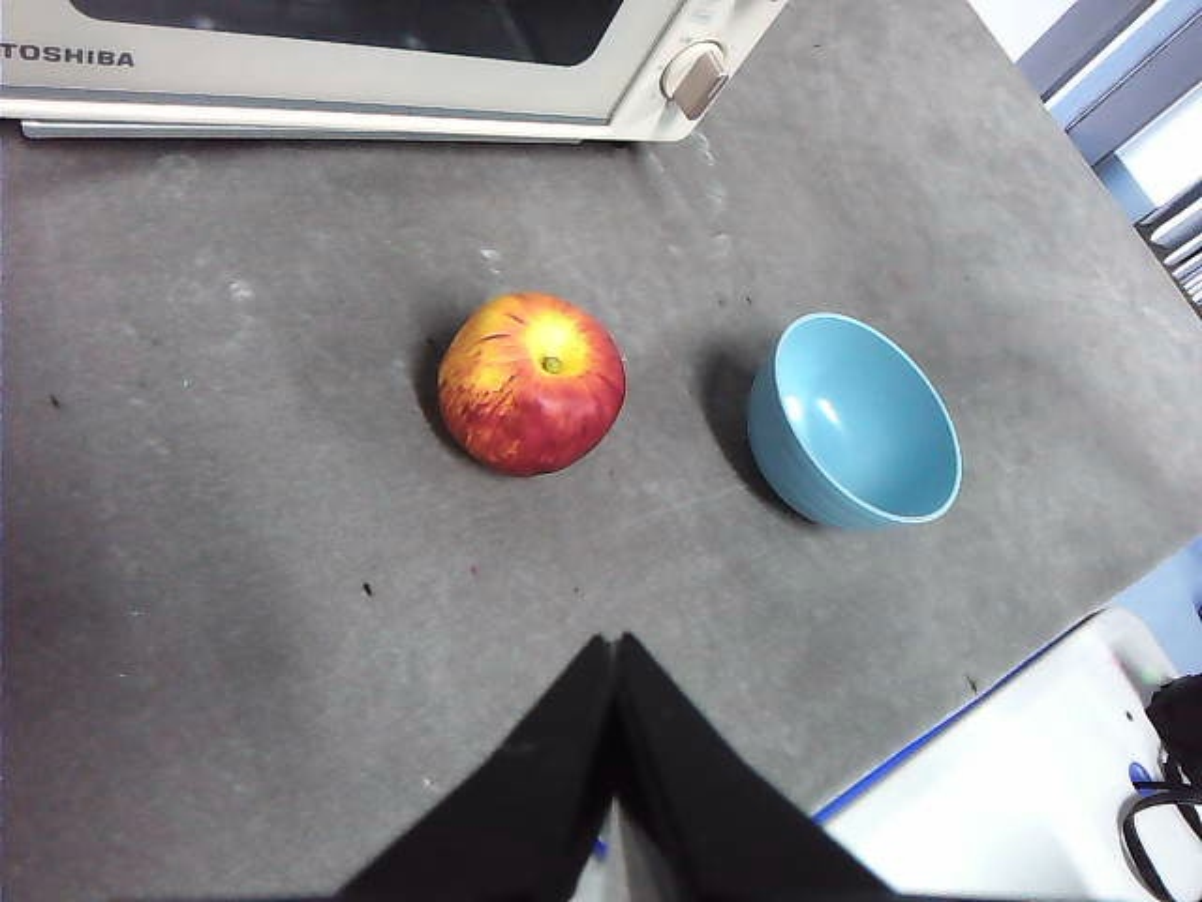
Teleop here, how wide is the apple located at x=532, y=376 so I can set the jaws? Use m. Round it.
0.07
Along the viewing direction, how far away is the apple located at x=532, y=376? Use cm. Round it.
33
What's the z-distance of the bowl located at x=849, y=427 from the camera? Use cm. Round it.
49
